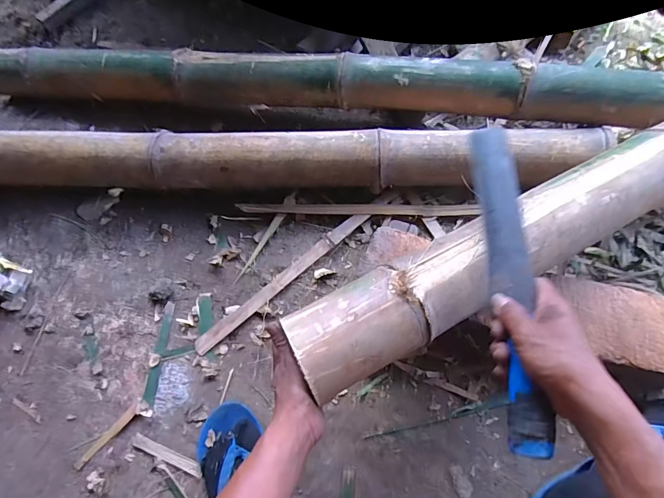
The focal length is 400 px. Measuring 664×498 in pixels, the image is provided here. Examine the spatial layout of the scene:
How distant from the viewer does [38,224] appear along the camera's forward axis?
0.795 m

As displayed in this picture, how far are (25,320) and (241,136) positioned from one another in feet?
1.644

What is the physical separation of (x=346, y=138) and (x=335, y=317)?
0.385 meters

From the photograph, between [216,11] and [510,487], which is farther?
[216,11]

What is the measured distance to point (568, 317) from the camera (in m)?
0.340

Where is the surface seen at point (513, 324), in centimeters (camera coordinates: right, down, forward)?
(16.5, 6.9, 35.7)

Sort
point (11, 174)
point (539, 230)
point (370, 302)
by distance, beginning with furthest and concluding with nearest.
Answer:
point (11, 174), point (539, 230), point (370, 302)

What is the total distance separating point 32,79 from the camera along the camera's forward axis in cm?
92.0

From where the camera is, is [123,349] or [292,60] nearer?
[123,349]

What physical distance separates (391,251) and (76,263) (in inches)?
23.56

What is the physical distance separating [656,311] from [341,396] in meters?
0.455

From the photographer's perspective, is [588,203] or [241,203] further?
[241,203]

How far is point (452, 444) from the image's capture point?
577mm

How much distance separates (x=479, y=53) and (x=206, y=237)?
66.4cm

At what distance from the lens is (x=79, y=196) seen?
0.797m

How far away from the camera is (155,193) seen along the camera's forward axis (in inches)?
31.37

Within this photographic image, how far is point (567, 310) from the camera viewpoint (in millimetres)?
347

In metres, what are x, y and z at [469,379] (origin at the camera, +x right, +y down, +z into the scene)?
(0.211, 0.201, 0.605)

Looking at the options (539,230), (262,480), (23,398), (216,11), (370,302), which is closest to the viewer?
(262,480)

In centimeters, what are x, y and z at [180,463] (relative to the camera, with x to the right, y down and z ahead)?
(-23.5, 33.2, 62.2)

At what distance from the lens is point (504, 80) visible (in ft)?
2.226

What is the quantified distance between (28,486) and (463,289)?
70.1 cm

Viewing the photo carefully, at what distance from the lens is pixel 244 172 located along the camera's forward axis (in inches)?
28.49
